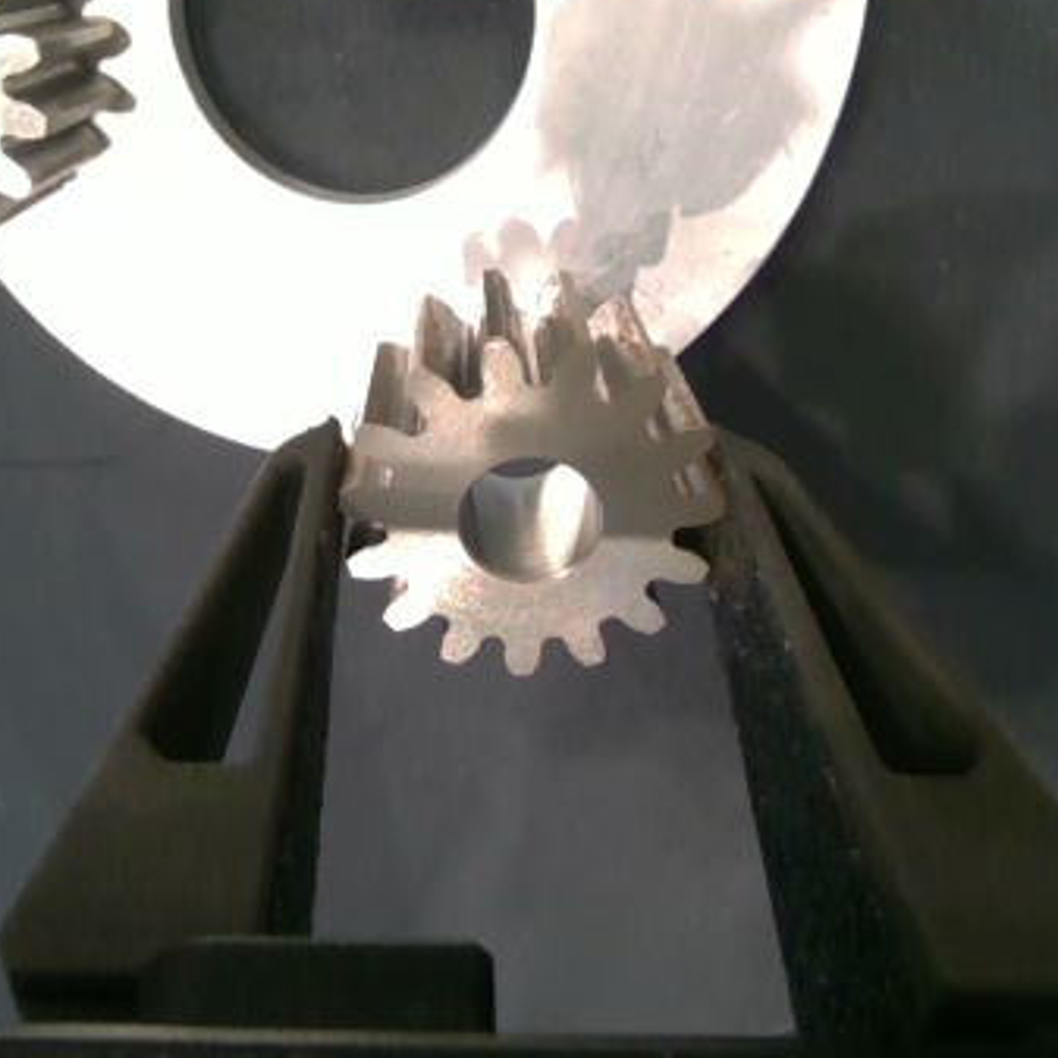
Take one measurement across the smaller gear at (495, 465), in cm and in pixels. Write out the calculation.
Real span ≈ 3.7 cm
Edges: (360, 426), (695, 523)
Span in pixels = √((695 - 360)² + (523 - 426)²) = 349 px
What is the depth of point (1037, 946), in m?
0.06
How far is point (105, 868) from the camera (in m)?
0.07
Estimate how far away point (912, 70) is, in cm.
14.5
